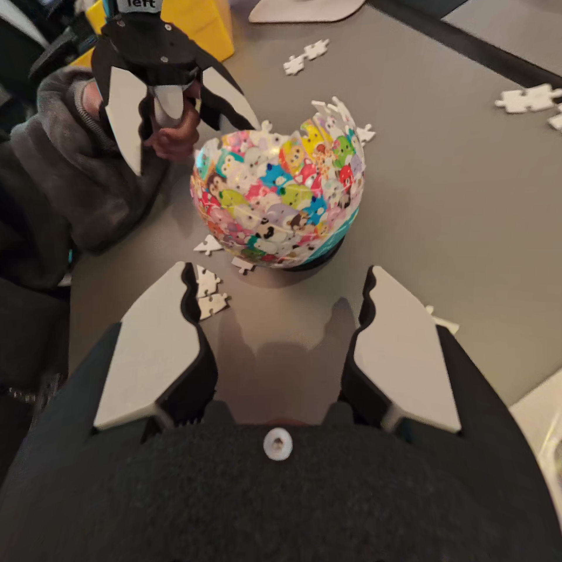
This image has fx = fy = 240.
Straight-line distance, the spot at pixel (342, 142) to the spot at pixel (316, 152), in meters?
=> 0.020
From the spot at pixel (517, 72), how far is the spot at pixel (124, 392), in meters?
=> 0.379
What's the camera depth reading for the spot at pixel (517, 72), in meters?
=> 0.221
